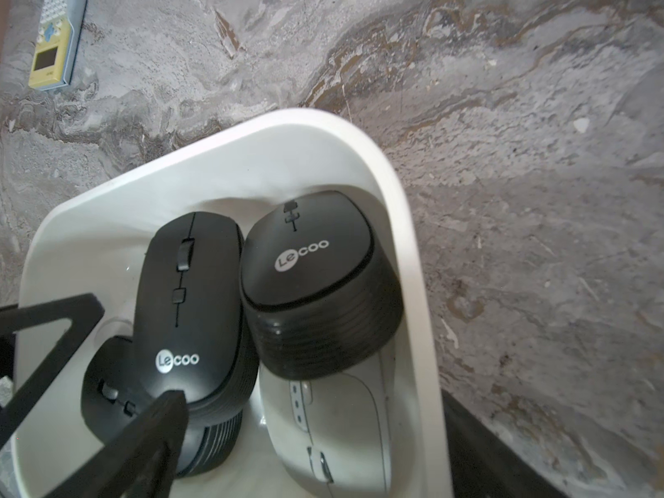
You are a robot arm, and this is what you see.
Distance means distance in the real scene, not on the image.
<question>So how far is point (163, 168) from point (509, 123)? Roughly is fine.</question>
<answer>roughly 16 centimetres</answer>
<question>Which is the more distant of point (631, 424) and point (67, 84)?</question>
<answer>point (67, 84)</answer>
<question>what is distance of point (181, 321) to the camera
Roughly is fine.</question>
<answer>roughly 12 centimetres</answer>
<question>From where this photo was taken, how far away is point (616, 236)? Roughly is fine.</question>
<answer>roughly 12 centimetres</answer>
<question>How far away does point (509, 123) sit from the point where this was shot? Roughly is fine.</question>
<answer>roughly 14 centimetres</answer>
<question>Which object has the greater depth, point (163, 168) or point (152, 446)?</question>
<answer>point (163, 168)</answer>
